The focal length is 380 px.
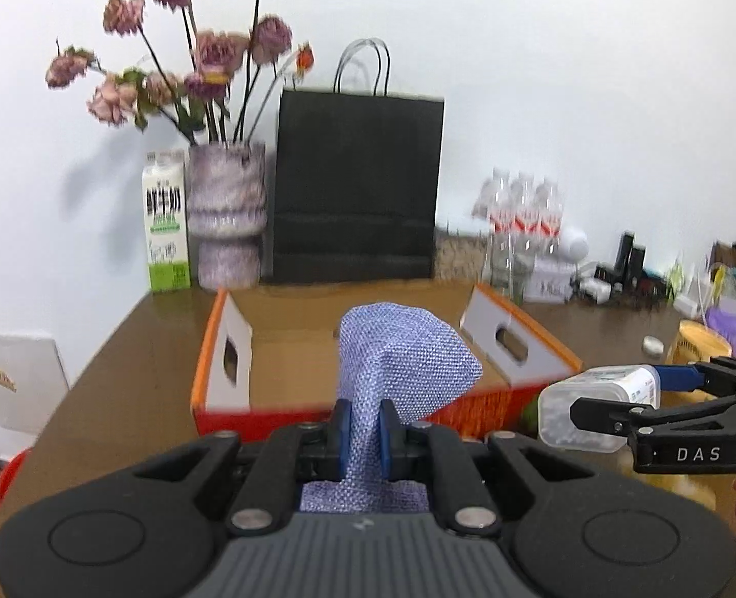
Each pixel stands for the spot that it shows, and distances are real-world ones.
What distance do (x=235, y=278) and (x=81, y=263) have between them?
395mm

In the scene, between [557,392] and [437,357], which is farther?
[557,392]

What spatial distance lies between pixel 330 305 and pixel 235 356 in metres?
0.147

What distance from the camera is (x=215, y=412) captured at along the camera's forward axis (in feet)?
0.763

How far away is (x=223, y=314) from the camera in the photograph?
1.256 ft

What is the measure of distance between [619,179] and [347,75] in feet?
2.189

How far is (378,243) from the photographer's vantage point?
613mm

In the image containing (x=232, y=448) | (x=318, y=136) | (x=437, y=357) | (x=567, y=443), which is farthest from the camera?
(x=318, y=136)

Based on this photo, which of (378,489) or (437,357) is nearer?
(378,489)

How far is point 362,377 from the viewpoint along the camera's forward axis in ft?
0.497

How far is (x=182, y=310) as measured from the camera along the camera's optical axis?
532mm

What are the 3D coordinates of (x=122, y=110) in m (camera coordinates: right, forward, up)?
(-0.321, 0.381, 0.252)

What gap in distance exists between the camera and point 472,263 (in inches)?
25.89

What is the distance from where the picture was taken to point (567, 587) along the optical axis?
0.121 ft

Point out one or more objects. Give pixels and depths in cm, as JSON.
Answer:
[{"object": "purple woven pouch", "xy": [404, 364], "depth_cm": 16.2}, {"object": "milk carton", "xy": [164, 221], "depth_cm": 55.7}, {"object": "vase", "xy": [225, 211], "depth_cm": 54.3}, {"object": "black paper bag", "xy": [358, 192], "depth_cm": 58.0}]

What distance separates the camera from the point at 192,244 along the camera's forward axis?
24.11 inches

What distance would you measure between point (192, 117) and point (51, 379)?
76.3cm

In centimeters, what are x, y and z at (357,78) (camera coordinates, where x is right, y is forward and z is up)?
(-1.9, 60.6, 39.8)
